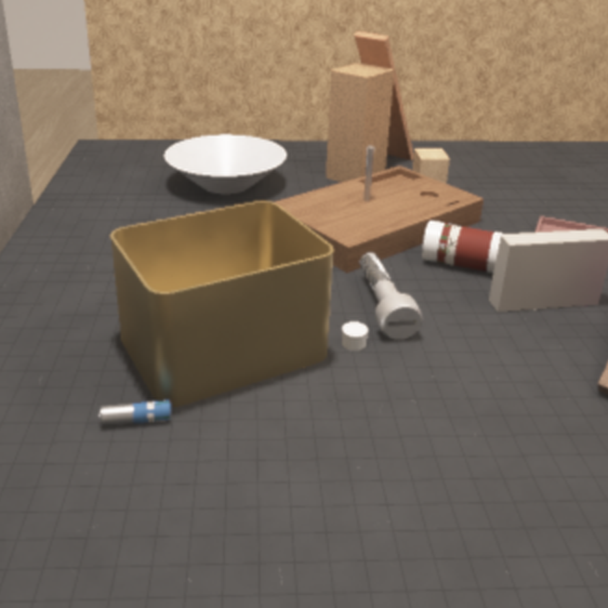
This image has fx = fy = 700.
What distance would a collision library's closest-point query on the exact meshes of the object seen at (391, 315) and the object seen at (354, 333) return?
about 1.2 cm
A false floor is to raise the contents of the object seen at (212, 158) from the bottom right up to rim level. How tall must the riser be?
about 4.2 cm
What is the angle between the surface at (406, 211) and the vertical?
about 90 deg
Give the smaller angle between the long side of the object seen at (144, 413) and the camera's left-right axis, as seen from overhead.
about 10 deg
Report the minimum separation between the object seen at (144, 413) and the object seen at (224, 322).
about 0.5 cm
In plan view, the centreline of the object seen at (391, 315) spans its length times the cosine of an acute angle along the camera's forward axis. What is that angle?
about 11 deg
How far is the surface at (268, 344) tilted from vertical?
about 0 deg
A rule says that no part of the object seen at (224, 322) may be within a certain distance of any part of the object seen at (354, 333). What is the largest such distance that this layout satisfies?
about 1.7 cm
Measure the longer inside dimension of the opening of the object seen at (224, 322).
about 14.9 cm
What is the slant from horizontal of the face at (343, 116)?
about 90 deg
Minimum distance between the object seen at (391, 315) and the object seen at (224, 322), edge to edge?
about 5.0 cm
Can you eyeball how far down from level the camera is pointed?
about 32 deg
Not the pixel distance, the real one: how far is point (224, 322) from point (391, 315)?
about 16.1 cm
